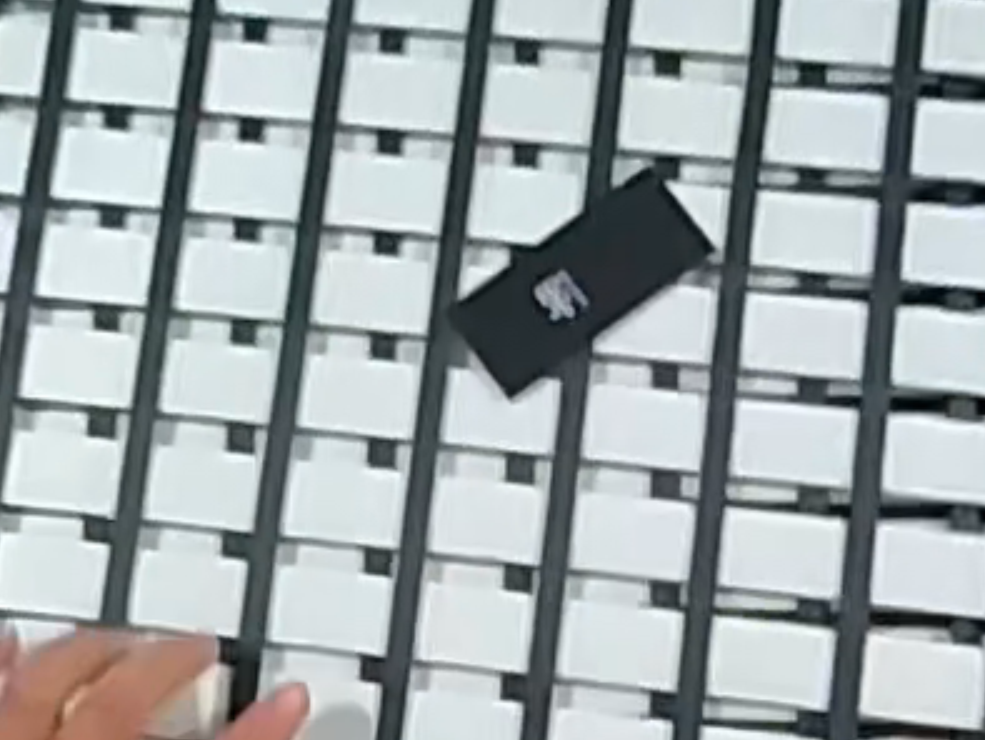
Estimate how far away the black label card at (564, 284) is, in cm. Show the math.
Opposite edges: (474, 364), (681, 203)
Real size ≈ 9.3 cm
Size in pixels = √((681 - 474)² + (364 - 203)²) = 262 px
Focal length ≈ 1540 px
Distance = focal length × real size / size in pixels = 1540 × 9.3 / 262 = 54.7 cm
